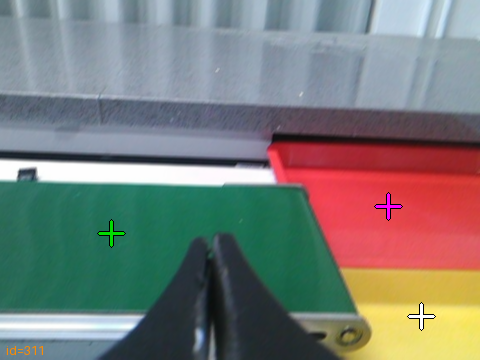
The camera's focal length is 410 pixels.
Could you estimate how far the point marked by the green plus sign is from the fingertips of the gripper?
0.212 metres.
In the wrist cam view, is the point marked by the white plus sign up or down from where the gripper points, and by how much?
Down by 0.169 metres.
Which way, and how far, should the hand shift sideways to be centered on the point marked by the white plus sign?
Right by 0.167 metres.
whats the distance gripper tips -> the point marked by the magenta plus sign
0.425 metres.
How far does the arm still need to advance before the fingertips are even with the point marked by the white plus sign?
0.173 metres.
